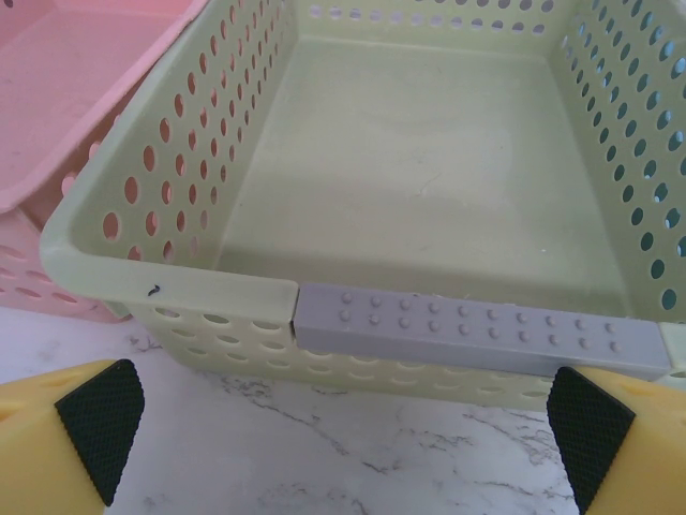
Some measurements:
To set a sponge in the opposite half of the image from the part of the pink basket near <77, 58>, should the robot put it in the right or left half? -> Right
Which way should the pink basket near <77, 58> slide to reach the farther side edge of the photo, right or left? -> Right
